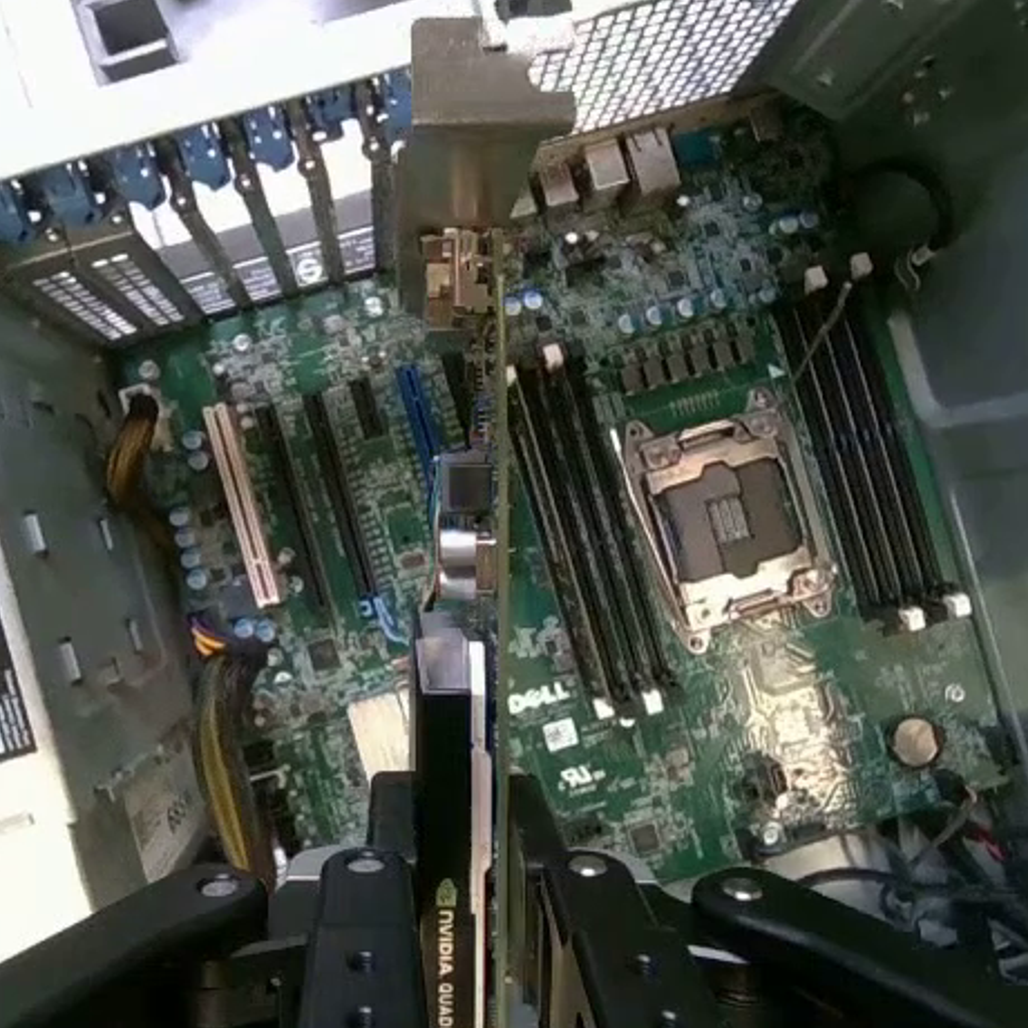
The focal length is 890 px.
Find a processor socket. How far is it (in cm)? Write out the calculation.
Location: (718, 488)
Edges: (702, 425), (757, 614)
Size in pixels = sqrt((757 - 702)**2 + (614 - 425)**2) = 197 px
True size ~ 8.3 cm
Distance = focal length * true size / size in pixels = 890 * 8.3 / 197 = 37.5 cm
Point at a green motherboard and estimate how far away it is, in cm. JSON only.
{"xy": [763, 756], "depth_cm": 37.5}
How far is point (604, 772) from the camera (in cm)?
37.5
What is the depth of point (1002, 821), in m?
0.376
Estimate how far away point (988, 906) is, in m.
0.374
